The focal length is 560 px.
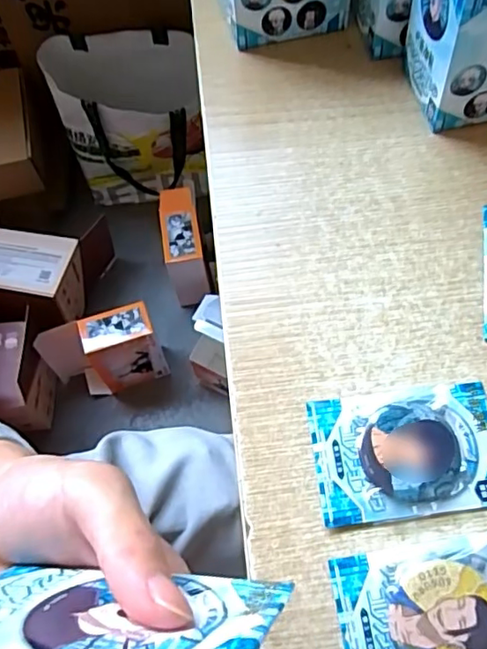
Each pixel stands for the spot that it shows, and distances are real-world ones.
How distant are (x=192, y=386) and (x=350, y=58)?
2.622ft

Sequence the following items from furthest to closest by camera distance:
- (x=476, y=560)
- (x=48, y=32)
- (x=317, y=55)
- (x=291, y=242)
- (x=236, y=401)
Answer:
(x=48, y=32) > (x=317, y=55) > (x=291, y=242) > (x=236, y=401) > (x=476, y=560)

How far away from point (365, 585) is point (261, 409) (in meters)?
0.108

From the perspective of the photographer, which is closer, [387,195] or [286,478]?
[286,478]

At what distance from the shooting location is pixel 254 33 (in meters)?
0.452

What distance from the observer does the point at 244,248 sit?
0.379 metres

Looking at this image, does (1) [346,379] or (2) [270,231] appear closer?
(1) [346,379]

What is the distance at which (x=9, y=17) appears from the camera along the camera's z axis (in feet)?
4.008

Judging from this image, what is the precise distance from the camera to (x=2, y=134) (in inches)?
45.86

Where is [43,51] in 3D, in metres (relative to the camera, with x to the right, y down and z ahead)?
(-0.396, -0.546, 1.160)

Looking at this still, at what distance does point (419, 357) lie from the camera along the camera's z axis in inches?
13.16

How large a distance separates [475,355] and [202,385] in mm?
853

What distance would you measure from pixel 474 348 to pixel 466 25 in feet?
0.641

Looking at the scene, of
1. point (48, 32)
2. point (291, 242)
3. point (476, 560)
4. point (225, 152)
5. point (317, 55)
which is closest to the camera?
point (476, 560)

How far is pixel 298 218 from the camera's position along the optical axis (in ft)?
1.270

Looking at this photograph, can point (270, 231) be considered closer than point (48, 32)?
Yes

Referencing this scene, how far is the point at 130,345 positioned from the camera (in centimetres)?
103.3

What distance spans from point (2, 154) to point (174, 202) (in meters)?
0.335

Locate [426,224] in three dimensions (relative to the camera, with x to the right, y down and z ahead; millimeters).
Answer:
(125, -68, 377)

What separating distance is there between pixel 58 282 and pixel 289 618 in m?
0.906

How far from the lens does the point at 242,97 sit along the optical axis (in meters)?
0.443

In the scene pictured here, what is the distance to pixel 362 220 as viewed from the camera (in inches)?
15.05

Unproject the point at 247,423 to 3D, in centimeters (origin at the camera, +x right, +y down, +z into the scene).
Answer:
(0.3, 5.7, 32.4)
